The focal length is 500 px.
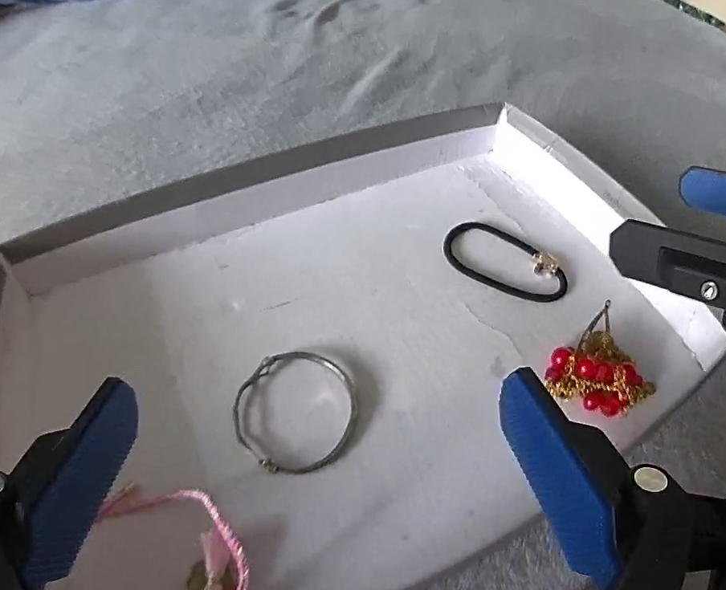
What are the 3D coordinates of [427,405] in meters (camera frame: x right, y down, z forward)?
(0.025, 0.042, 0.184)

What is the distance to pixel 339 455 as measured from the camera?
0.170m

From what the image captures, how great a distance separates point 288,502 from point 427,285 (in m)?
0.113

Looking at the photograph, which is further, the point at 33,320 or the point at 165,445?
the point at 33,320

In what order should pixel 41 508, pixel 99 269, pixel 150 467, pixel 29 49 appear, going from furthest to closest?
pixel 29 49 > pixel 99 269 > pixel 150 467 > pixel 41 508

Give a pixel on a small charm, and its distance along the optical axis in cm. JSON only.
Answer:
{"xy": [505, 261], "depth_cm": 23.2}

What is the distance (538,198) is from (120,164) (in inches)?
10.21

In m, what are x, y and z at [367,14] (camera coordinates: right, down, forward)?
(0.009, -0.298, 0.470)

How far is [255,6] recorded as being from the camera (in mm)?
500

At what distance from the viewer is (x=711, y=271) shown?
111 mm

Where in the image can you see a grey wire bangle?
[294,421]

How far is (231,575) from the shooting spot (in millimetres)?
134

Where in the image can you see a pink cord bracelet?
(192, 567)

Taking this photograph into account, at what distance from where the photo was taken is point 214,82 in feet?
1.161

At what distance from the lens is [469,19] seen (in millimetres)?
480

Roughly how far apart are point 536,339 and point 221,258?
14.8 centimetres

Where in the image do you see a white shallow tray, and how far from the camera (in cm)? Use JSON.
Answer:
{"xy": [177, 215], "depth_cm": 21.9}

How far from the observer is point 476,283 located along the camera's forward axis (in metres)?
0.223

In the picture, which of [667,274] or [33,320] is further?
[33,320]

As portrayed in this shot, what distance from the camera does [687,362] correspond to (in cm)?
19.4

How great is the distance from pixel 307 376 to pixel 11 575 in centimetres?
14.6
